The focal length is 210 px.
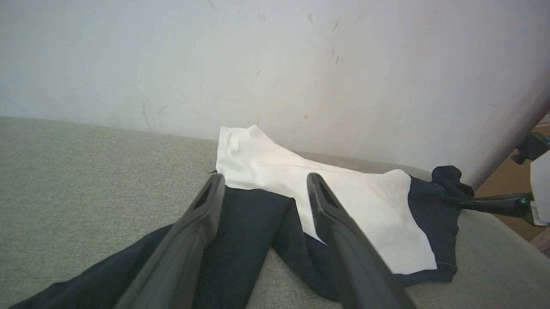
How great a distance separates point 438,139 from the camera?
28.32 inches

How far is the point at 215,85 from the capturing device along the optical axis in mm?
477

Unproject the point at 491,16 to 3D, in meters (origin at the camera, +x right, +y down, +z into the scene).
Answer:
(0.587, -0.360, 0.525)

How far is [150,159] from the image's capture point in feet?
0.94

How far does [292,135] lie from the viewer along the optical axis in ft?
1.94

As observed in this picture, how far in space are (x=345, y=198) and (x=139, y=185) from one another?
249mm

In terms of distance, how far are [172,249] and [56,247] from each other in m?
0.18

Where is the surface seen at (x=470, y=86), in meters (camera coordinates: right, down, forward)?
(0.610, -0.197, 0.628)

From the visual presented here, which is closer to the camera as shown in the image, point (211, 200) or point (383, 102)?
point (211, 200)

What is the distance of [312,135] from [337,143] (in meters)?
0.09

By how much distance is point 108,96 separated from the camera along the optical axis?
0.44m

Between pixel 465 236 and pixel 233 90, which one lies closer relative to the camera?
pixel 465 236

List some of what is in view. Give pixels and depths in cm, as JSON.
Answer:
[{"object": "pale wall", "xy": [275, 64], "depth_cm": 48.1}]

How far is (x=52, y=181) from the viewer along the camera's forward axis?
0.699ft

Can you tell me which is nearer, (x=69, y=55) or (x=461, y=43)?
(x=69, y=55)

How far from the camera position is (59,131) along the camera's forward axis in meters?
0.30

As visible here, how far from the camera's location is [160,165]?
28.1 cm

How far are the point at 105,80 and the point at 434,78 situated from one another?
0.82 meters
